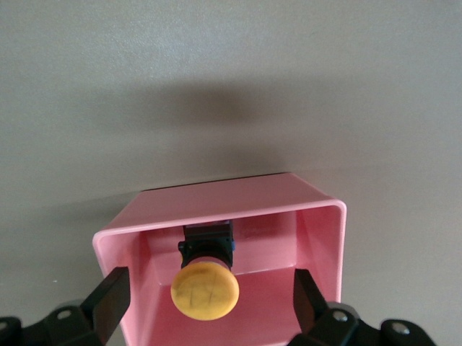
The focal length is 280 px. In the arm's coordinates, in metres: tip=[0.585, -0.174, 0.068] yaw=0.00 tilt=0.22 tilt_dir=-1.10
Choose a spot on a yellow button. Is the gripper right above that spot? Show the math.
Yellow button: pixel (205, 289)
Where the gripper would land: (214, 275)
Offset right in the picture ≈ -0.006 m
Offset up in the picture ≈ -0.001 m
Picture right, in the arm's axes = (cos(yaw), sin(yaw)) = (cos(0.00), sin(0.00)) = (1.000, 0.000)
Picture up, in the arm's axes = (-sin(yaw), cos(yaw)) = (0.000, 1.000)
Move = offset right * picture right + offset up * picture up = -0.006 * (1.000, 0.000) + (-0.001) * (0.000, 1.000) = (-0.006, -0.001) m
Target = tip + move = (0.585, -0.174) + (-0.006, -0.001) = (0.579, -0.175) m
Distance to move = sqrt((-0.006)^2 + (-0.001)^2) = 0.006 m
Lined up (within 0.02 m)? 0.006 < 0.02, so yes
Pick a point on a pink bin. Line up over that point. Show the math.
Pink bin: pixel (317, 216)
Where the gripper would land: (214, 275)
Offset right in the picture ≈ 0.074 m
Offset up in the picture ≈ 0.017 m
Picture right, in the arm's axes = (cos(yaw), sin(yaw)) = (cos(0.00), sin(0.00)) = (1.000, 0.000)
Picture up, in the arm's axes = (-sin(yaw), cos(yaw)) = (0.000, 1.000)
Move = offset right * picture right + offset up * picture up = 0.074 * (1.000, 0.000) + 0.017 * (0.000, 1.000) = (0.074, 0.017) m
Target = tip + move = (0.585, -0.174) + (0.074, 0.017) = (0.659, -0.157) m
Distance to move = sqrt(0.074^2 + 0.017^2) = 0.076 m
Lined up to begin with (within 0.02 m)? 0.076 >= 0.02, so no
